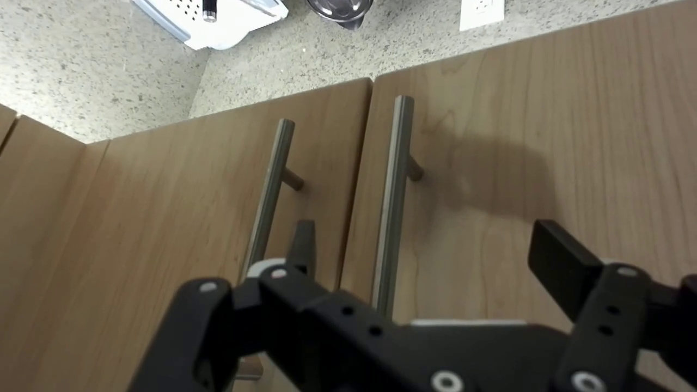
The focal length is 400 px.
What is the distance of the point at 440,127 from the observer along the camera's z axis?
0.251 metres

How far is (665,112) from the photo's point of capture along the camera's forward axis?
189mm

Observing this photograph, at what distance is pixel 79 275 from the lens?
397mm

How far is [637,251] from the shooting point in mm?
173

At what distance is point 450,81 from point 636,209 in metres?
0.131

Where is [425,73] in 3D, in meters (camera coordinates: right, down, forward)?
(0.051, -0.085, 0.274)

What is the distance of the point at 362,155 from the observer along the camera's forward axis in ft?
0.899

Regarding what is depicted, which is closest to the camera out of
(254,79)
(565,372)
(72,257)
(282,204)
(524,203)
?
(565,372)

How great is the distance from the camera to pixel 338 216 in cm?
26.2

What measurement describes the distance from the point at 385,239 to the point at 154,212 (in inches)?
10.33

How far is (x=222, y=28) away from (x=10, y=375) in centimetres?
75.7

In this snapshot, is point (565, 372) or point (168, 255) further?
point (168, 255)

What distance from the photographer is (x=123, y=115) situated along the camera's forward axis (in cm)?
84.1

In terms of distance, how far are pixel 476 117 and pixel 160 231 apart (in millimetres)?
282

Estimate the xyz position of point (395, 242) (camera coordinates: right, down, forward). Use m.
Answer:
(0.023, 0.023, 0.204)

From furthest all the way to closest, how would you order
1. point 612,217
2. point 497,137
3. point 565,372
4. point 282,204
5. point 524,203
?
point 282,204, point 497,137, point 524,203, point 612,217, point 565,372

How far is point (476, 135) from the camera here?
0.236m

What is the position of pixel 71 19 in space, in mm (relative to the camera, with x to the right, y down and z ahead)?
(-535, -340, 766)

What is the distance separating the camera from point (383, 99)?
285 millimetres

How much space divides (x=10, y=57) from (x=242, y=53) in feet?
1.455

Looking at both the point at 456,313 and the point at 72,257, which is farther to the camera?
the point at 72,257

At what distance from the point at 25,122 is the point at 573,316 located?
56.1cm

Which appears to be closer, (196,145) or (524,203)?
(524,203)
